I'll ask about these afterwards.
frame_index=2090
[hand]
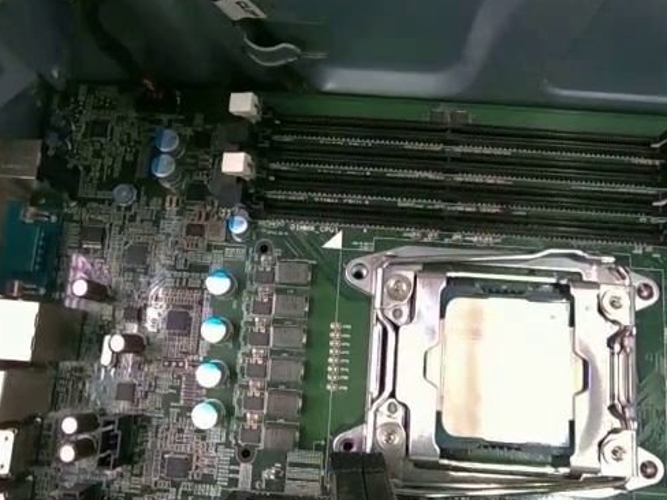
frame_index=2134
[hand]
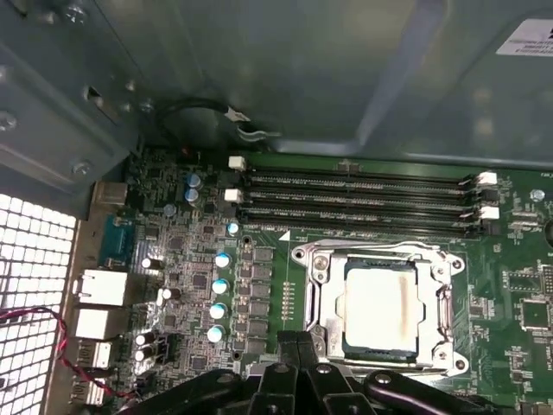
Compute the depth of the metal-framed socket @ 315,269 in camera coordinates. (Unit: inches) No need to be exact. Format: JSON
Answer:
{"result_in": 8}
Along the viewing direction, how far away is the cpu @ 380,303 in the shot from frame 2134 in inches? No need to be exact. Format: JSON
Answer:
{"result_in": 8}
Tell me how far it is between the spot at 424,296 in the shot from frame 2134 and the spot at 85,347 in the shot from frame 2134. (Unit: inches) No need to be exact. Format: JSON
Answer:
{"result_in": 7}
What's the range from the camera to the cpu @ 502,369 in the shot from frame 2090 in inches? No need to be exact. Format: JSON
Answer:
{"result_in": 7}
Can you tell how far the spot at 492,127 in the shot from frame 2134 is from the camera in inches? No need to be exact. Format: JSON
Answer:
{"result_in": 7}
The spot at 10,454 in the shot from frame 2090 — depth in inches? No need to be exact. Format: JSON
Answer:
{"result_in": 6}
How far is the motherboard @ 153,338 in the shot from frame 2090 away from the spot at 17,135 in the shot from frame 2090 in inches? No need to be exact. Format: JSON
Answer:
{"result_in": 3}
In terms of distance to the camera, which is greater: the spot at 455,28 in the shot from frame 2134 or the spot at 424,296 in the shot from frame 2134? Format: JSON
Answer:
{"result": "spot at 424,296 in the shot from frame 2134"}
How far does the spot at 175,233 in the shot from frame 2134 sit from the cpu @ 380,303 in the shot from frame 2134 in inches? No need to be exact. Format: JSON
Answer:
{"result_in": 5}
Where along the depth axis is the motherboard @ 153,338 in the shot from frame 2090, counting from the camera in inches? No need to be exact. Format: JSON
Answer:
{"result_in": 7}
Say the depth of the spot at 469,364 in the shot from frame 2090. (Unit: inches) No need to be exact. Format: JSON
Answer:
{"result_in": 7}
